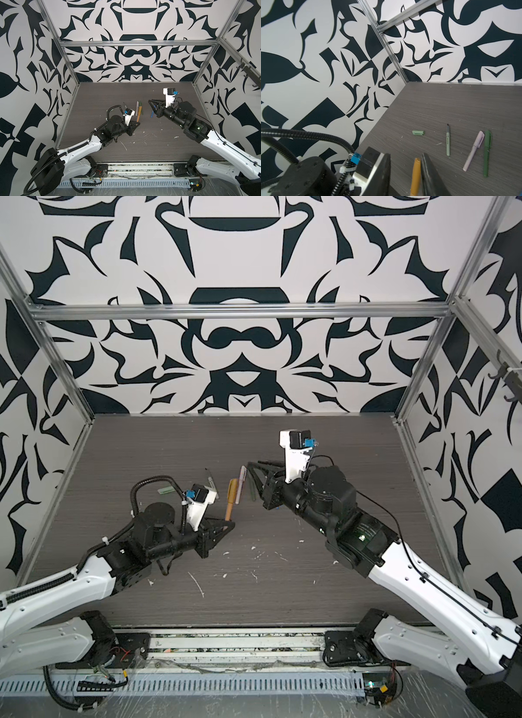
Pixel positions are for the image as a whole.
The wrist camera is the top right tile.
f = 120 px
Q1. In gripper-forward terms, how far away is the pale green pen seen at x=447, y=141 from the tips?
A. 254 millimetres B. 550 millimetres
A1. A

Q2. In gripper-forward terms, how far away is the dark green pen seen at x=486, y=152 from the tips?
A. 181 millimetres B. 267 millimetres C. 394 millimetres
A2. A

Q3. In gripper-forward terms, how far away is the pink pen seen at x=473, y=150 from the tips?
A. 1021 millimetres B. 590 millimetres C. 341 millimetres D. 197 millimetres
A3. D

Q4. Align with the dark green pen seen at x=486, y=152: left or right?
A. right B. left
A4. A

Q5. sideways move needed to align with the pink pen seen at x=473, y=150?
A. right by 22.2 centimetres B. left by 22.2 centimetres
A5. A

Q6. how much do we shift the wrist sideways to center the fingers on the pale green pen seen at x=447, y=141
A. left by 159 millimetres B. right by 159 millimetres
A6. B

